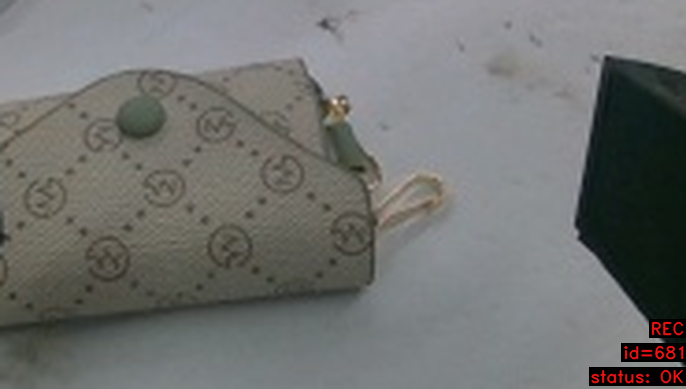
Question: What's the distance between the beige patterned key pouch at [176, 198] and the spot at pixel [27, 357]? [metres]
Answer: About 0.05 m

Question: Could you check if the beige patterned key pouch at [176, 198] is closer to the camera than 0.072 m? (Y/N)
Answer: N

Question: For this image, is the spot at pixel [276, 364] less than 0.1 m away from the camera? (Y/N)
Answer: N

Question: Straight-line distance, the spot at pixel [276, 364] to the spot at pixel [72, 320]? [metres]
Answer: About 0.05 m

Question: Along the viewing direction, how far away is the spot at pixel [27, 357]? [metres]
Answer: About 0.17 m

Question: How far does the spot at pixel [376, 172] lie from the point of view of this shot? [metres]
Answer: About 0.20 m

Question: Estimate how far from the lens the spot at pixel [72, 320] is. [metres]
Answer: About 0.18 m

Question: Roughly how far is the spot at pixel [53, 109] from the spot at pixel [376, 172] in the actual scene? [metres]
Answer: About 0.08 m

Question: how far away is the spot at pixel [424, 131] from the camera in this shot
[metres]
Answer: About 0.21 m

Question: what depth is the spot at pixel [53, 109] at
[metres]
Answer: About 0.17 m

